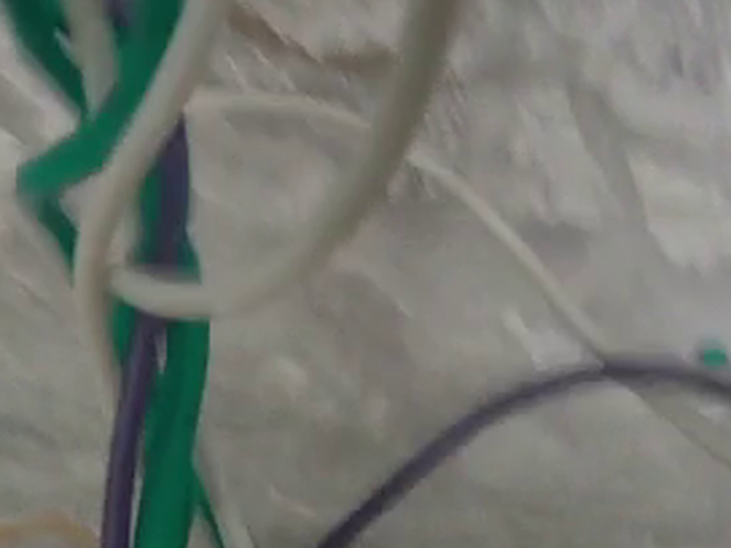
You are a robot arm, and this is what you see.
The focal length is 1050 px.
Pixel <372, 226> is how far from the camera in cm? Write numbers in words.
fourteen centimetres
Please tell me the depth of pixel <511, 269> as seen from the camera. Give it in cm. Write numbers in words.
fourteen centimetres
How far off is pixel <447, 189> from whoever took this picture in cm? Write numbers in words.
fourteen centimetres
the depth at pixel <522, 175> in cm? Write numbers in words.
fourteen centimetres
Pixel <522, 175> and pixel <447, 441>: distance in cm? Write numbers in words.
four centimetres
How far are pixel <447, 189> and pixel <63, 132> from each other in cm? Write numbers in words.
five centimetres
